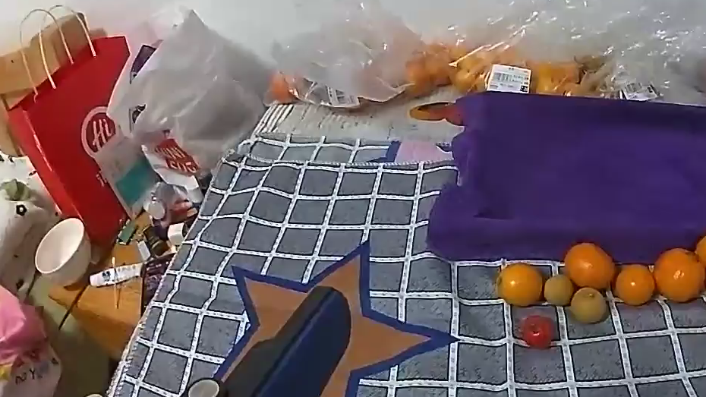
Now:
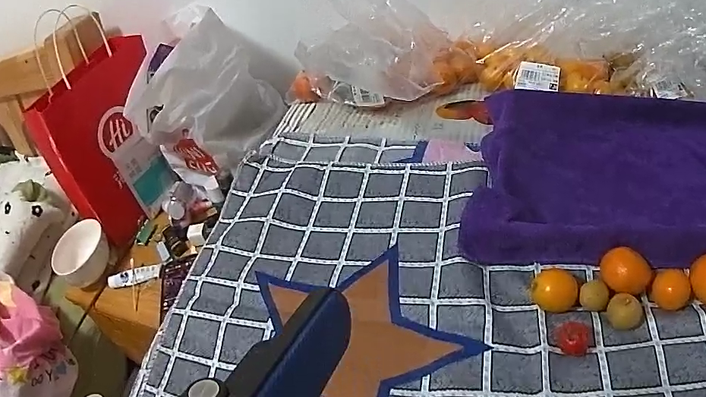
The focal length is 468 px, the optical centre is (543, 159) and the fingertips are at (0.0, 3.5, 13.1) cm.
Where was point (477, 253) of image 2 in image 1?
[445, 248]
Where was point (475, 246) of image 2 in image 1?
[444, 242]
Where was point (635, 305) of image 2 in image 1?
[598, 299]
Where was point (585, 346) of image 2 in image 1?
[549, 339]
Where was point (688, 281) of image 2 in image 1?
[651, 277]
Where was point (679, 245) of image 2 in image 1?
[646, 242]
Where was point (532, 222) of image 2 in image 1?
[500, 219]
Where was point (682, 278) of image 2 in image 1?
[645, 274]
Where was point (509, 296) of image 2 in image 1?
[475, 290]
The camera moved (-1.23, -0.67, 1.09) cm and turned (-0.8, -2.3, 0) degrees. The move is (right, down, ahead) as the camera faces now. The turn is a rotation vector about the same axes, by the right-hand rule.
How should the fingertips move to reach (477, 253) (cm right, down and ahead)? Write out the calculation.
Same point in image 1: (445, 248)
Lens distortion: too large to triangulate
Depth by eye: about 36.6 cm
Right of the camera: about -5.3 cm
Down from the camera: about 7.5 cm
From the fingertips = (right, down, depth) - fingertips = (-5.3, 7.5, 36.6) - (0.0, 3.5, 13.1) = (-5.3, 4.0, 23.5) cm
If I closed now, would that point be between the fingertips? no
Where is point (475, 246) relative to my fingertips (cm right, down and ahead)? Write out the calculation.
Same point in image 1: (444, 242)
Lens distortion: too large to triangulate
Depth by eye: about 36.4 cm
Right of the camera: about -5.4 cm
Down from the camera: about 6.9 cm
From the fingertips = (right, down, depth) - fingertips = (-5.4, 6.9, 36.4) - (0.0, 3.5, 13.1) = (-5.4, 3.4, 23.3) cm
If I closed now, would that point be between the fingertips? no
